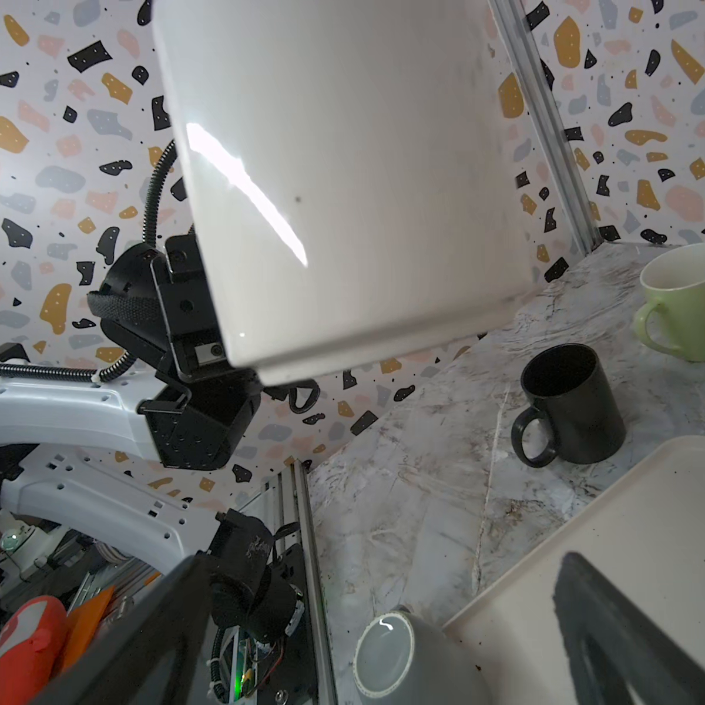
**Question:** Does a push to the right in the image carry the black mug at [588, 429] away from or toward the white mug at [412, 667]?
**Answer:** Away from

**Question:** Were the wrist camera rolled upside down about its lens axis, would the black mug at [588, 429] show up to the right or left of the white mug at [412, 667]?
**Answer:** Left

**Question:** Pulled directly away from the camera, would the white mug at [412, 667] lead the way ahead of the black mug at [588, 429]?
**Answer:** No

